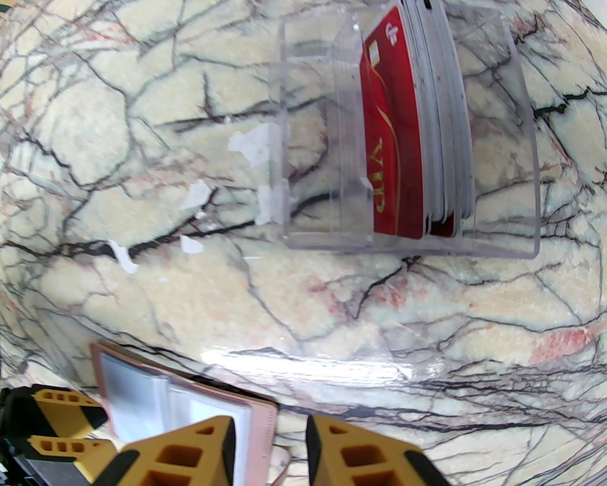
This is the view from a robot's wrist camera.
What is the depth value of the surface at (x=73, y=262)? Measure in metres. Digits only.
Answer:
0.221
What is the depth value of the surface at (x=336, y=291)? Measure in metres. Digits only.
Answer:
0.168
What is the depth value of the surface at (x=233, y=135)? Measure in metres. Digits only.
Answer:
0.174
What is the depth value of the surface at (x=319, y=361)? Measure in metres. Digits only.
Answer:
0.175
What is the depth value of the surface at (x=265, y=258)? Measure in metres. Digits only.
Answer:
0.177
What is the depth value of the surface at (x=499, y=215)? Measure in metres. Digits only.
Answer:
0.139
